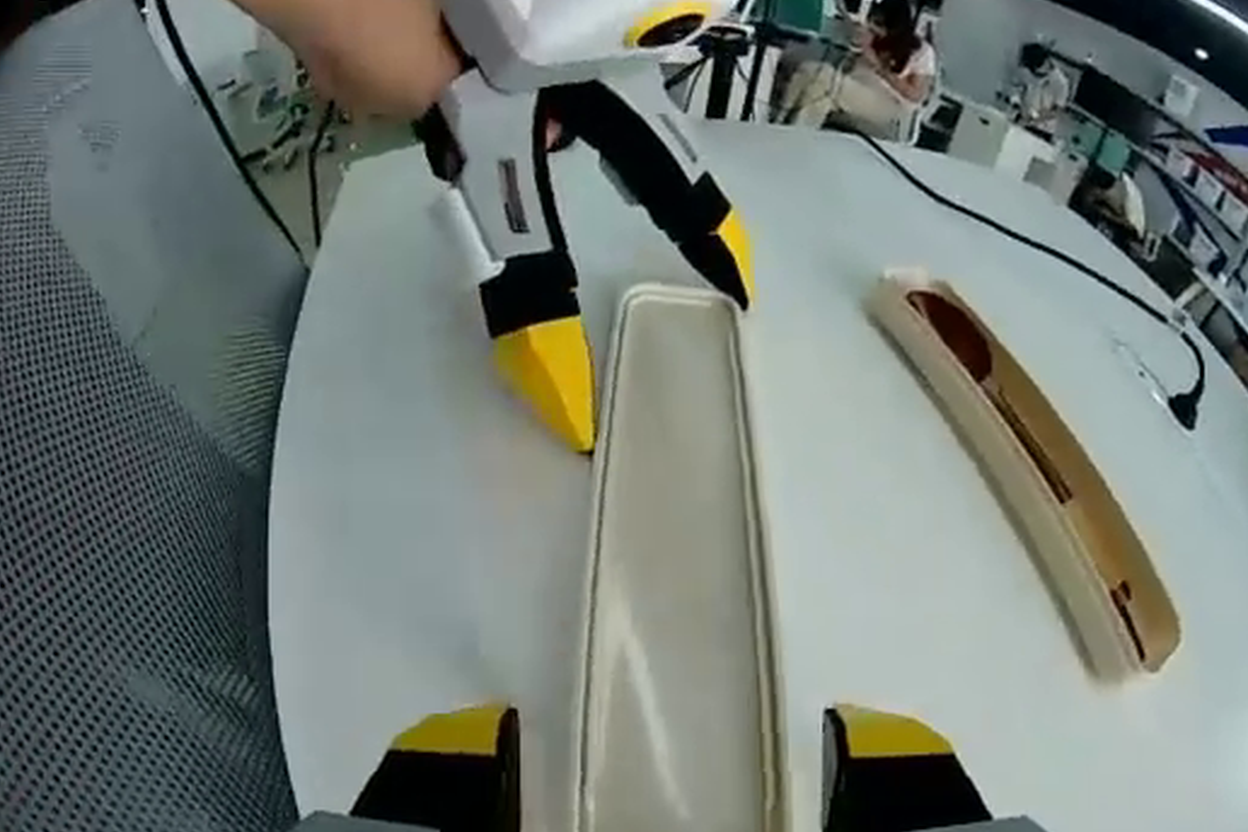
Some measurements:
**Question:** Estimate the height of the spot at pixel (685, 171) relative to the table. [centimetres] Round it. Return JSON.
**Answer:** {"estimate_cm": 7}

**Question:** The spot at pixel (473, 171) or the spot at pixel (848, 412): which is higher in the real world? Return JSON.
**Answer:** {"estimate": "spot at pixel (473, 171)"}

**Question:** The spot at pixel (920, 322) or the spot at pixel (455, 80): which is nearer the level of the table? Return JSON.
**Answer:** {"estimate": "spot at pixel (920, 322)"}

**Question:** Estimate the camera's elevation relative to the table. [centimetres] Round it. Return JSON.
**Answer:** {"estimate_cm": 14}

